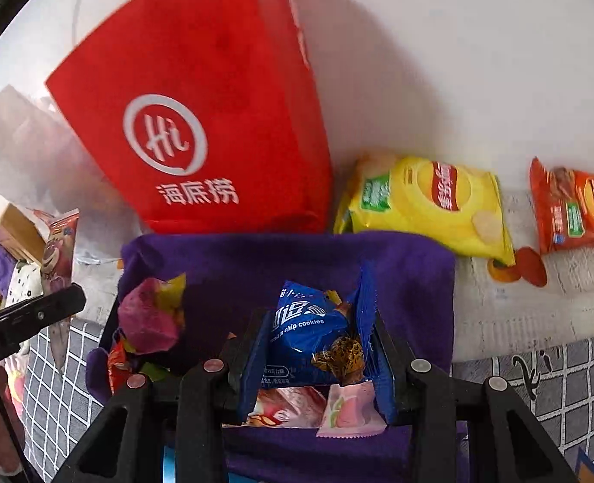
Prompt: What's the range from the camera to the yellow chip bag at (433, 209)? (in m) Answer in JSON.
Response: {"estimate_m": 0.228}

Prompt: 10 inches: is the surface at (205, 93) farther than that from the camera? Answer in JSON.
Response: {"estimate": false}

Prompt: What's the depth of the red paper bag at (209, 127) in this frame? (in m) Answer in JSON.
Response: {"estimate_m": 0.173}

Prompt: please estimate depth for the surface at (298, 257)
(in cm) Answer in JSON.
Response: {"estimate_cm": 25.3}

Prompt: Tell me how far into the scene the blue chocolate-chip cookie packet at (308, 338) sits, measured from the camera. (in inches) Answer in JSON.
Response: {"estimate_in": 3.9}

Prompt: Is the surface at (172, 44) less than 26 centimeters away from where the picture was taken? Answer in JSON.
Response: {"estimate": true}

